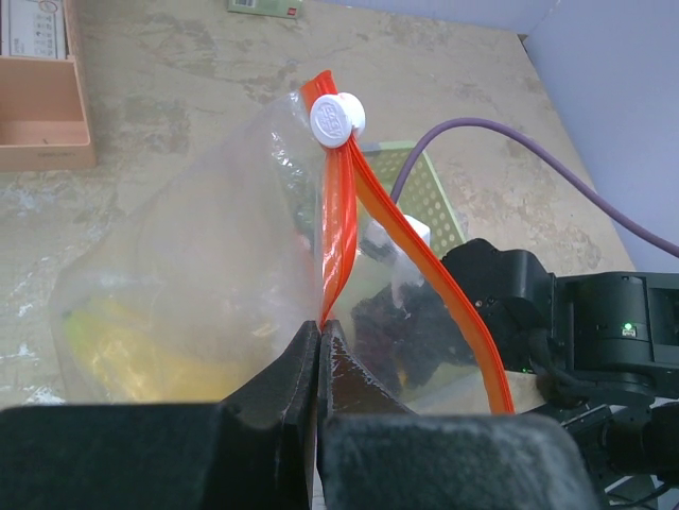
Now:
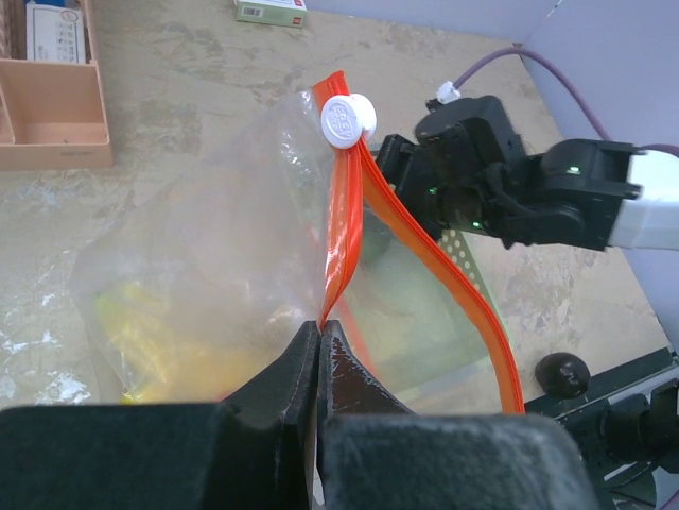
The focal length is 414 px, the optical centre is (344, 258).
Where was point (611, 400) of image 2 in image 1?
[613, 408]
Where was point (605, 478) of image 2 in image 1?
[605, 490]
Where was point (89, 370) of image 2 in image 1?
[69, 384]
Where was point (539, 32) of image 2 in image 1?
[545, 23]
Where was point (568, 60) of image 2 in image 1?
[574, 52]
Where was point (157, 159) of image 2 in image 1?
[143, 160]
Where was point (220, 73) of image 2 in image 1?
[210, 68]
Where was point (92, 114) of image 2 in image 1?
[72, 112]
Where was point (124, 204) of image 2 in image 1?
[107, 208]
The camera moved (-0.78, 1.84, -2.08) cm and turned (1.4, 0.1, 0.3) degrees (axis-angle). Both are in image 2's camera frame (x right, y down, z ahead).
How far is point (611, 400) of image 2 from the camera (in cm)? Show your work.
Match in image 1: (613, 408)
Lens distortion: small
Without the rotation = (613, 408) rotated by (-1.4, -0.1, -0.3) degrees = (615, 418)
Disparity in y = 418 - 400 = 18 px
Pixels from centre = 418 - 258 = 160 px
Depth = (focal length * move down - pixels from centre * move ahead) / disparity = (414 * 1.84 - 160 * (-2.08)) / 18 = (761.76 - (-332.8)) / 18 = 1094.56 / 18 = 60.8 cm
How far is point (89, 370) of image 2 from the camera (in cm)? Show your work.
Match in image 1: (69, 384)
Lens distortion: small
Without the rotation = (69, 384) rotated by (-1.4, -0.1, -0.3) degrees = (66, 397)
Disparity in y = 397 - 370 = 27 px
Pixels from centre = 397 - 258 = 139 px
Depth = (focal length * move down - pixels from centre * move ahead) / disparity = (414 * 1.84 - 139 * (-2.08)) / 27 = (761.76 - (-289.12)) / 27 = 1050.88 / 27 = 38.9 cm
